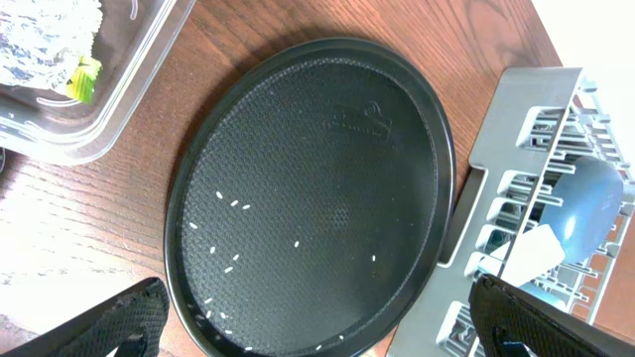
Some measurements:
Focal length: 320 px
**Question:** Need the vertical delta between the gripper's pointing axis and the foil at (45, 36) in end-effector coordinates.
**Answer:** Up by 6.5 centimeters.

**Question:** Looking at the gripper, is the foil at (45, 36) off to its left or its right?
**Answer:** Left.

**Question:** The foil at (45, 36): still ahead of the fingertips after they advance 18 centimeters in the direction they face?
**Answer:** No.

